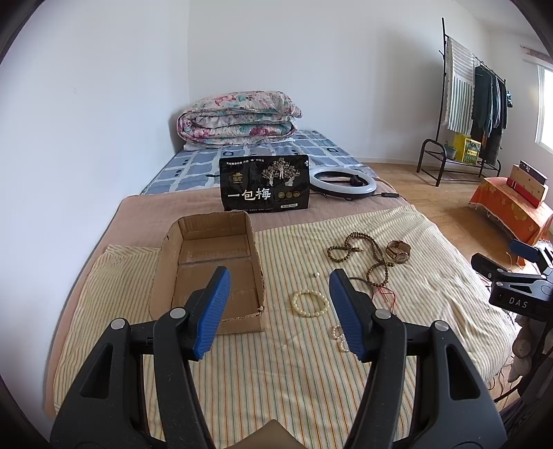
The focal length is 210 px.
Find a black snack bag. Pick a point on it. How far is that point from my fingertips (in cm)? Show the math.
Where the fingertips would meet: at (277, 273), depth ≈ 13.1 cm
Black snack bag: at (254, 183), depth ≈ 54.7 cm
Ahead = object depth - fingertip depth = 54.7 - 13.1 = 41.6 cm
Right of the fingertips ≈ -6.0 cm
Down from the fingertips ≈ -12.6 cm
Distance = √(ahead² + right² + down²) = √(41.6² + (-6.0)² + (-12.6)²) = 43.9 cm
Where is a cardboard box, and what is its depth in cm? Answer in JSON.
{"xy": [198, 244], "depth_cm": 45.7}
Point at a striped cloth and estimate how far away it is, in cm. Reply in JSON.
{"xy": [290, 374], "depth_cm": 23.6}
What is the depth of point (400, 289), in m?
0.347
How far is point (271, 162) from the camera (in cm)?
53.7
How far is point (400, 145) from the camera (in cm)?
186.4
